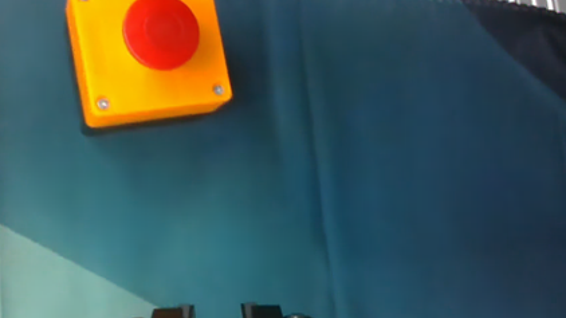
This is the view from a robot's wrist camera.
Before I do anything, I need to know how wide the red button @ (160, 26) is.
approximately 3.8 centimeters
